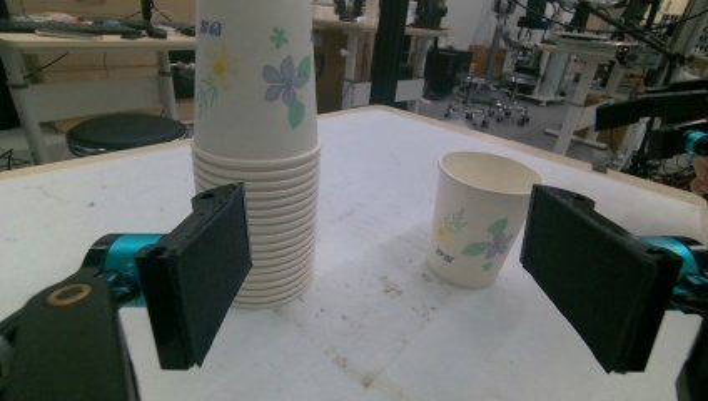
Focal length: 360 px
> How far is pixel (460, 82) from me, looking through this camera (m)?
The z-distance from the camera to pixel (460, 82) is 4.207 meters.
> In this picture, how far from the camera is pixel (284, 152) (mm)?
In camera coordinates, pixel (284, 152) has a depth of 183 millimeters.
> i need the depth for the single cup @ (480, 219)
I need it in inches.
The camera is separated from the single cup @ (480, 219) by 8.8 inches.
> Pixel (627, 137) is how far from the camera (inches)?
Pixel (627, 137) is at a depth of 115.1 inches.
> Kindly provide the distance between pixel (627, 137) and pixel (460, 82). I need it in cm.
Taking depth into account, pixel (627, 137) and pixel (460, 82) are 183.3 centimeters apart.
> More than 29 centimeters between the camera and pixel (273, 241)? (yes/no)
No.
